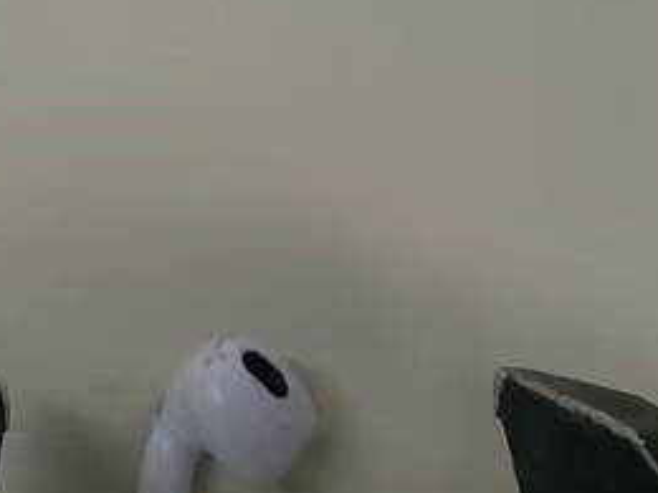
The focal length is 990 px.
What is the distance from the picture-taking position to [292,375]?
0.362ft

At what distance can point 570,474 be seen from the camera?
0.290 feet

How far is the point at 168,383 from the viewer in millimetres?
111

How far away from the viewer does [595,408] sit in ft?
0.286

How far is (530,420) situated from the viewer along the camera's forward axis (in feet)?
0.315

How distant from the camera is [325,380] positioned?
114mm

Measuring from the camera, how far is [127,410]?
0.359 ft

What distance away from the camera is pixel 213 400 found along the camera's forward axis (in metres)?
0.105
